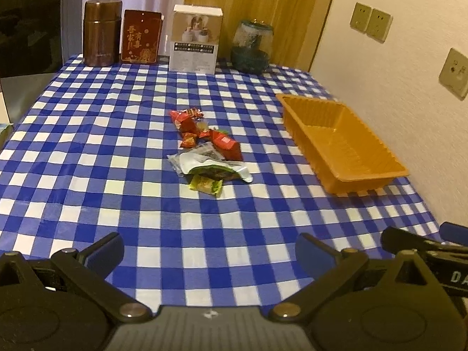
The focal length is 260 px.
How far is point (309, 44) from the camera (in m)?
0.849
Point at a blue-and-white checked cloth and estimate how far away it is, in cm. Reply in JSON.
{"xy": [85, 169], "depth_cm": 38.0}
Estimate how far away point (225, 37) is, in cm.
79.3
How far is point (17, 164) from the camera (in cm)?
35.6
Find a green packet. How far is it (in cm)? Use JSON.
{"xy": [202, 184], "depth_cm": 39.2}
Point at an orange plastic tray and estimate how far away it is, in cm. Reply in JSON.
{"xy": [349, 158], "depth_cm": 52.4}
